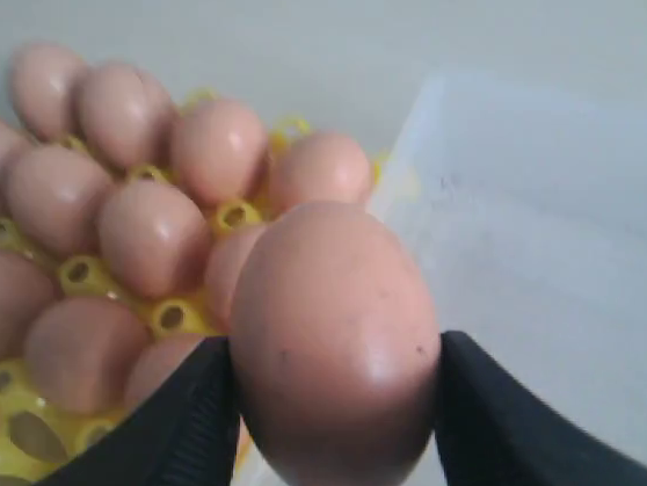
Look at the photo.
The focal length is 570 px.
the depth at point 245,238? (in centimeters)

That's 20.5 centimeters.

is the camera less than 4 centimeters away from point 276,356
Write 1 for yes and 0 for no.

0

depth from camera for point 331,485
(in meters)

That's 0.099 meters.

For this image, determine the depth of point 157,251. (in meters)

That's 0.214 meters.

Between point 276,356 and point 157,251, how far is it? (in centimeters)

roughly 13.2 centimeters

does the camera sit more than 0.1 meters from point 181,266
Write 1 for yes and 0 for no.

1

